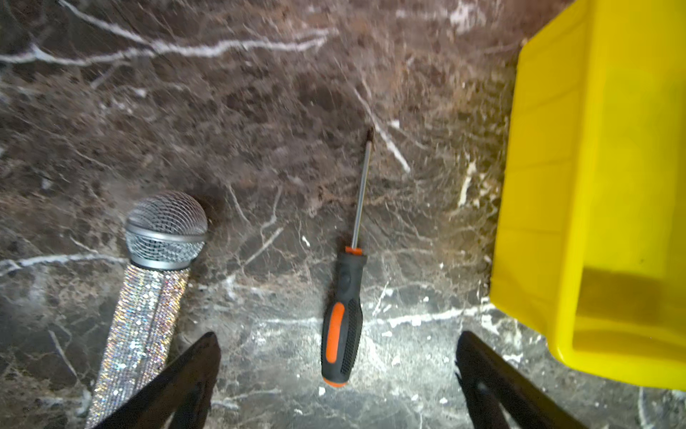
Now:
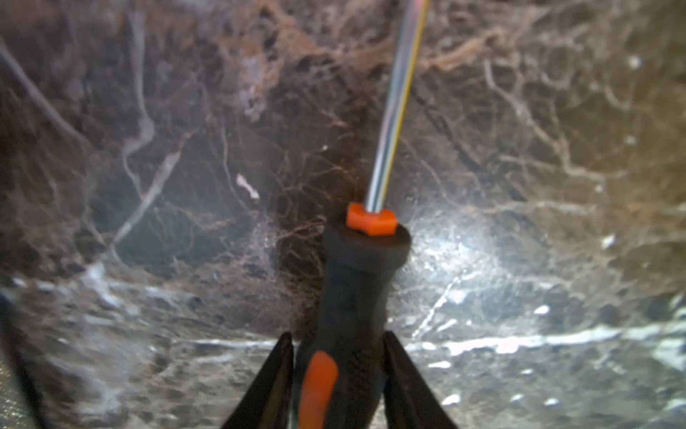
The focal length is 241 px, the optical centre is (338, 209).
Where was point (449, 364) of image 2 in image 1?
[391, 333]
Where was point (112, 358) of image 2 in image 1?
[216, 334]
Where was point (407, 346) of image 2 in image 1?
[370, 322]
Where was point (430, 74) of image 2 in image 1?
[369, 206]
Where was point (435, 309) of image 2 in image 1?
[381, 299]
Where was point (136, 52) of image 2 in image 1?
[277, 196]
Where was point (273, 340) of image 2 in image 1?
[306, 319]
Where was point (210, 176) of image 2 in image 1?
[292, 236]
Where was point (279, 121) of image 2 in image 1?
[320, 218]
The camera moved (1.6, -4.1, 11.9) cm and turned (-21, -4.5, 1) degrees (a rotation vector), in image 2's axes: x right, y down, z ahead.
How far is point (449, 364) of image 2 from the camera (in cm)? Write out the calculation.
In image 1: (391, 333)
Lens distortion: small, but non-square pixels can throw off triangulation
Estimated depth ≈ 9.8 cm
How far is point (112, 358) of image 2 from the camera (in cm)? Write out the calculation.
In image 1: (216, 334)
Lens distortion: small, but non-square pixels can throw off triangulation
Estimated depth ≈ 10.3 cm
